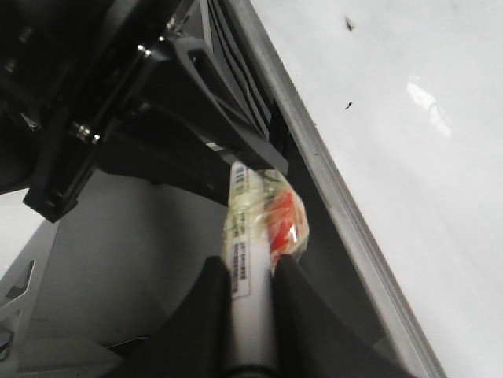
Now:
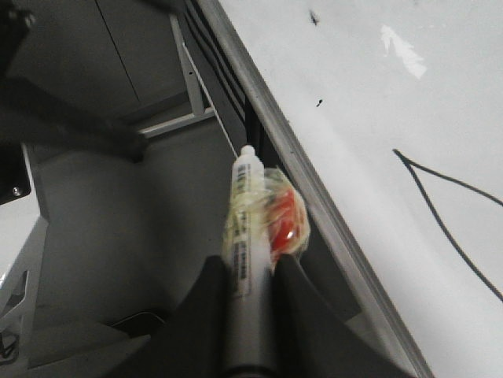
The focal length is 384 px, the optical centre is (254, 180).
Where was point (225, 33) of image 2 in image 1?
[259, 41]
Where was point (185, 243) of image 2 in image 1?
[192, 271]
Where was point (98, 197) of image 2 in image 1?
[112, 215]
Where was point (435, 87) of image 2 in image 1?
[473, 88]
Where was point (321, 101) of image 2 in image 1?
[350, 103]
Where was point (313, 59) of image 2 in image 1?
[345, 63]
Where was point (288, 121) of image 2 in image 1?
[315, 124]
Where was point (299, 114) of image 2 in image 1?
[326, 117]
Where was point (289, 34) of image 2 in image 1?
[323, 40]
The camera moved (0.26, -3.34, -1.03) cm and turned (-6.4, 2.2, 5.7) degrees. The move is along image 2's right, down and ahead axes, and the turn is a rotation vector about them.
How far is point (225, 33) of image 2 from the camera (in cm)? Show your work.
Same point in image 1: (259, 41)
Lens distortion: small
With the camera's turn undone = (259, 41) rotated by (6.4, -2.2, -5.7) degrees = (227, -9)
Shift in y = -9 − 33 = -42 px
Pixels from centre = -9 − 180 = -189 px
Depth = (focal length × move down − pixels from centre × move ahead) ÷ shift = (384 × (-3.34) − (-189) × (-1.03)) ÷ (-42) = (-1282.56 − 194.67) ÷ (-42) = -1477.23 ÷ (-42) = 35.2 cm
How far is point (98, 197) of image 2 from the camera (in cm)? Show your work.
Same point in image 1: (112, 215)
Lens distortion: small
With the camera's turn undone = (112, 215) rotated by (6.4, -2.2, -5.7) degrees = (98, 187)
Shift in y = 187 − 197 = -10 px
Pixels from centre = 187 − 180 = 7 px
Depth = (focal length × move down − pixels from centre × move ahead) ÷ shift = (384 × (-3.34) − 7 × (-1.03)) ÷ (-10) = (-1282.56 − (-7.21)) ÷ (-10) = -1275.35 ÷ (-10) = 127.5 cm
